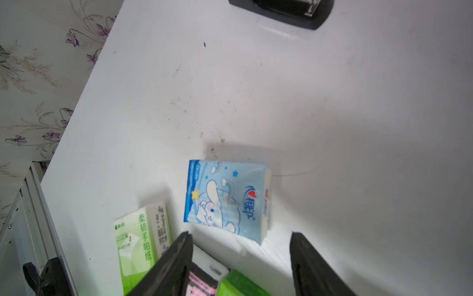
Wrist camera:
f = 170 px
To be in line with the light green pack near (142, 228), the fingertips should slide 9.3 centimetres to the left.
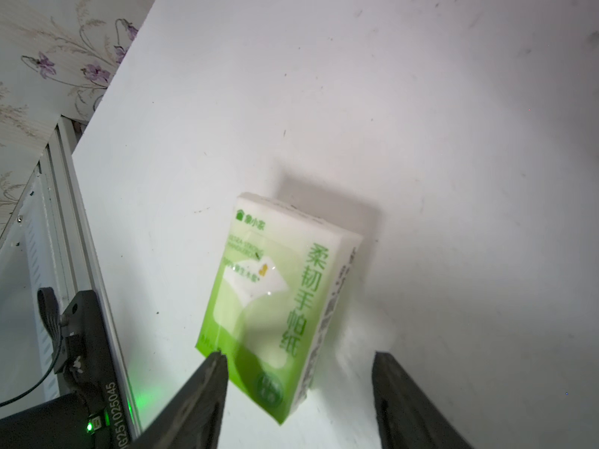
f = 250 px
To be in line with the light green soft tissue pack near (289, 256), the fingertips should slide 0.2 centimetres to the left.
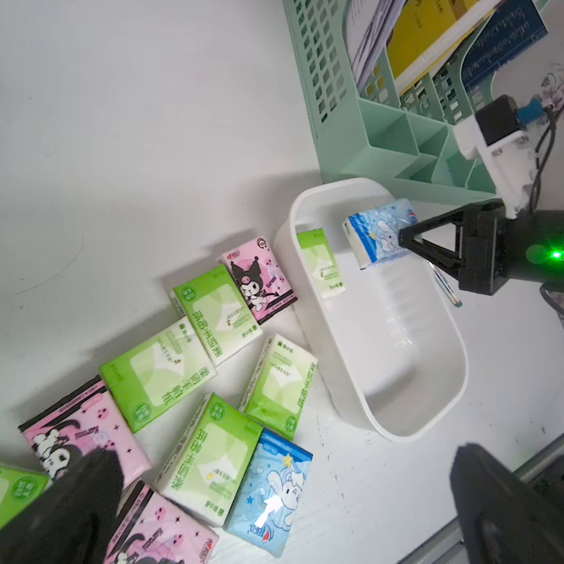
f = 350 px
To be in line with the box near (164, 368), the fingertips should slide 9.7 centimetres to the left.
